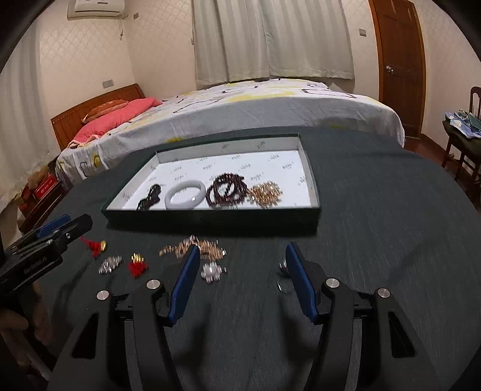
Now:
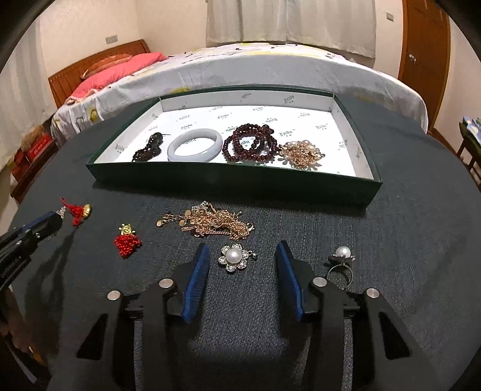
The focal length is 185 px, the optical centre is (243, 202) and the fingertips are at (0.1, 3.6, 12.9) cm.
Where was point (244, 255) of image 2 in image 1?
[218, 270]
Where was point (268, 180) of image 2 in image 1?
[237, 218]
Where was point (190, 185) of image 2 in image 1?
[182, 225]
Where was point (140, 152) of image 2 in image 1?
[143, 201]
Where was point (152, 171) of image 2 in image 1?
[153, 216]
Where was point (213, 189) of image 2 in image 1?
[199, 227]
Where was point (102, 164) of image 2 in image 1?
[113, 211]
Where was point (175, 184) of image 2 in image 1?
[171, 225]
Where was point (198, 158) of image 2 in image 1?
[188, 204]
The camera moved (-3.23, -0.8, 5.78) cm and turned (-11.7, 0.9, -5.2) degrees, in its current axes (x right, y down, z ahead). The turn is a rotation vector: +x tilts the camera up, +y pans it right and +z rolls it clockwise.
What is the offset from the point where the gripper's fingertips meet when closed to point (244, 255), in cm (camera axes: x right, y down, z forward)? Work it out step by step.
Match in image 1: (218, 270)
Lens distortion: small
With the camera's turn undone = (218, 270) rotated by (11.7, -0.9, 5.2) degrees = (212, 227)
Parallax in x = 212 - 244 = -32 px
Pixels from centre = 212 - 243 = -31 px
Depth = (focal length * move right - pixels from centre * move ahead) / parallax = (185 * (-3.23) - (-31) * 5.78) / (-32) = (-597.55 - (-179.18)) / (-32) = -418.37 / (-32) = 13.1 cm
Right of the camera = (x - centre x) * depth / focal length = (244 - 243) * 13.1 / 185 = 0.1 cm
Down from the camera = (y - centre y) * depth / focal length = (255 - 202) * 13.1 / 185 = 3.8 cm
Offset = (right, down, depth) - fingertips = (0.1, 3.8, 13.1) - (0.1, 3.6, 12.9) = (0.0, 0.2, 0.2) cm
Between the fingers? yes
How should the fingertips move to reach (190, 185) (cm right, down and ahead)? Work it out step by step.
Match in image 1: (182, 225)
Lens distortion: too large to triangulate
Estimated depth ~ 16.2 cm
Right of the camera = (x - centre x) * depth / focal length = (190 - 243) * 16.2 / 185 = -4.6 cm
Down from the camera = (y - centre y) * depth / focal length = (185 - 202) * 16.2 / 185 = -1.5 cm
Offset = (right, down, depth) - fingertips = (-4.6, -1.5, 16.2) - (0.1, 3.6, 12.9) = (-4.7, -5.1, 3.3) cm
Between the fingers? no
